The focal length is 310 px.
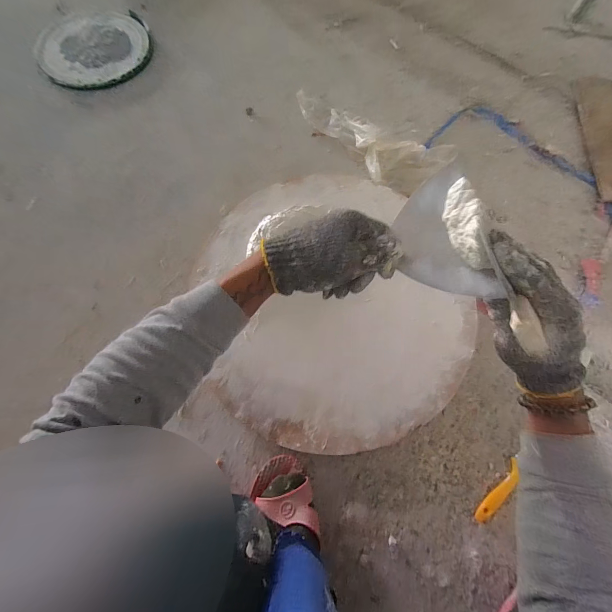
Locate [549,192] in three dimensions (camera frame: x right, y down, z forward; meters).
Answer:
(0.621, -0.290, 0.740)

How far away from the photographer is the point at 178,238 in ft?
2.378

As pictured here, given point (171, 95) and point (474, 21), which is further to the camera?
point (474, 21)

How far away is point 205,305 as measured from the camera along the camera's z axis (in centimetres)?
28.8

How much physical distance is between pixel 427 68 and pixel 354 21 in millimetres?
285

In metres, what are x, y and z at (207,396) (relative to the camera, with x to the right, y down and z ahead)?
(-0.185, 0.169, 0.603)

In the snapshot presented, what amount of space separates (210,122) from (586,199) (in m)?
0.996

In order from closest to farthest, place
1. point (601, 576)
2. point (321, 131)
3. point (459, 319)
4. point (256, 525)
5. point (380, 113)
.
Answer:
1. point (256, 525)
2. point (601, 576)
3. point (459, 319)
4. point (321, 131)
5. point (380, 113)

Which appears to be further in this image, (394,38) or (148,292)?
(394,38)

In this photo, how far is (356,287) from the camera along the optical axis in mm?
328

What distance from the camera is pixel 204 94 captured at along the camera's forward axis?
0.832 metres

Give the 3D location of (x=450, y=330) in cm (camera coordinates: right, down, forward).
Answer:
(29.7, 4.8, 61.8)

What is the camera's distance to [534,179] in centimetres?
75.7

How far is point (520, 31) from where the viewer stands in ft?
3.059

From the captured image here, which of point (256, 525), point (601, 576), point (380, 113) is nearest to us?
point (256, 525)

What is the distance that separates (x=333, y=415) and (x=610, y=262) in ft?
2.515

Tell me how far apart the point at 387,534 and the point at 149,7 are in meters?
1.543

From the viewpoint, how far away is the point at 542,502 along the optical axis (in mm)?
304

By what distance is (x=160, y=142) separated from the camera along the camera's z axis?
76.7 cm

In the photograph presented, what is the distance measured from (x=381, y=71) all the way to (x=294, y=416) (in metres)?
0.998

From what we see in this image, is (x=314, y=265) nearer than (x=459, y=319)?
Yes

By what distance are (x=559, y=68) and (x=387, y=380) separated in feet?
3.812

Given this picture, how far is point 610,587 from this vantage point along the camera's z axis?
26.1cm
